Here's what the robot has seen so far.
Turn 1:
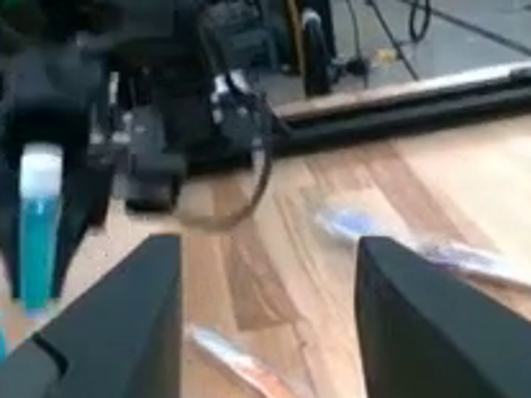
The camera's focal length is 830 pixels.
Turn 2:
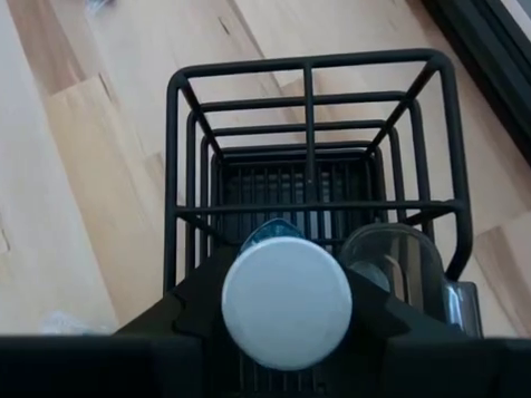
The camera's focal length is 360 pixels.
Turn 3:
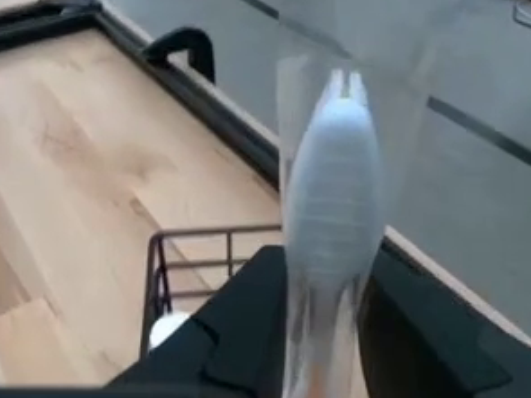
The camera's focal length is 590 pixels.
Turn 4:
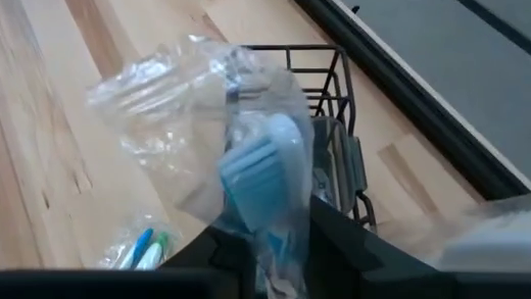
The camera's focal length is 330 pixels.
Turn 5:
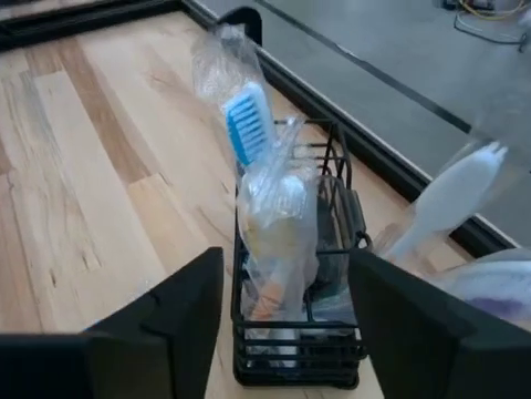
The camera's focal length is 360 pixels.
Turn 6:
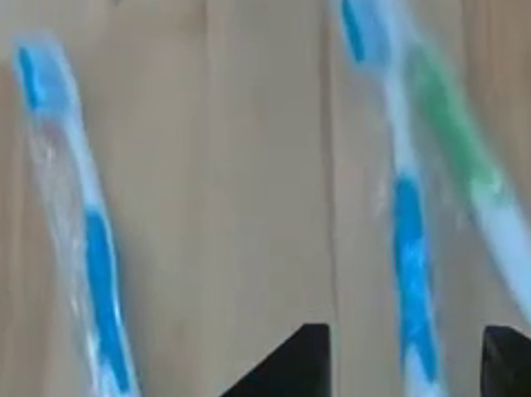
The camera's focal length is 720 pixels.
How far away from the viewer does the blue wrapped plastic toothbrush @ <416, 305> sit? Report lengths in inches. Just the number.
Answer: 8.2
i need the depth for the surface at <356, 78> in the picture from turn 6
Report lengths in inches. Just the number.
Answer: 9.2
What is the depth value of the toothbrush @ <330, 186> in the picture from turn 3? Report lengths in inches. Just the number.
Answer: 3.3
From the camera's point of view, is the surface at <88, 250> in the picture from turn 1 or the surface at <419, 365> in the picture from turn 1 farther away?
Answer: surface at <88, 250> in the picture from turn 1
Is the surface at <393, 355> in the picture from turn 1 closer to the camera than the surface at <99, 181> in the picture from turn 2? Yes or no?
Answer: yes
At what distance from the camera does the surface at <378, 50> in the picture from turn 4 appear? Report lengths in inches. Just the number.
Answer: 12.7
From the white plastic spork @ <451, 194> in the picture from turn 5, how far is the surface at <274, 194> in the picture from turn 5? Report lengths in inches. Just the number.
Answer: 2.4
